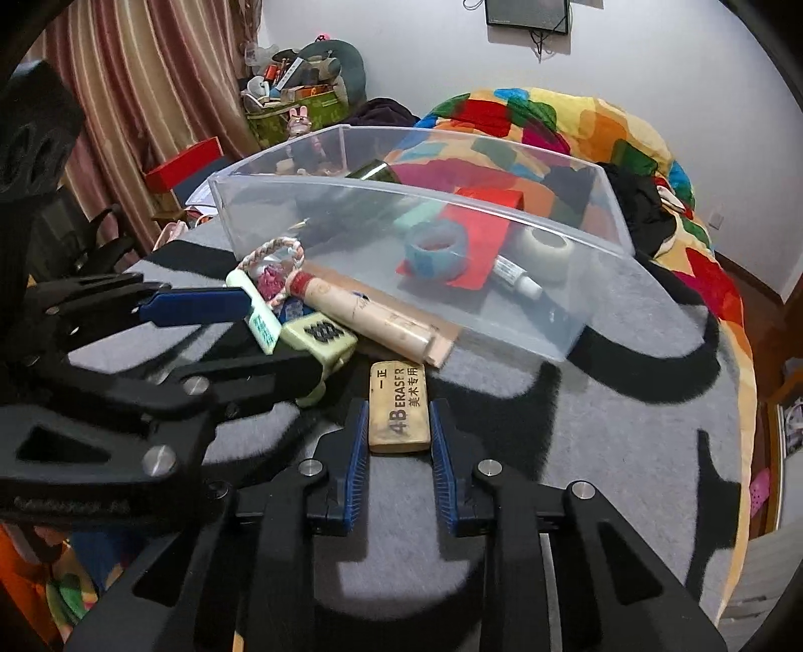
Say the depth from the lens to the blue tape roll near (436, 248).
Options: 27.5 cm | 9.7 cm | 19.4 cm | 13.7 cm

13.7 cm

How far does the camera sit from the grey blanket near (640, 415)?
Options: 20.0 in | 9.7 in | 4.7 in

4.7 in

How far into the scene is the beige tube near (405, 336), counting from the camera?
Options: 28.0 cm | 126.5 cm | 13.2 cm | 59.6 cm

13.2 cm

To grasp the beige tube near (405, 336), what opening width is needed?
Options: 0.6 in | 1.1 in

0.6 in

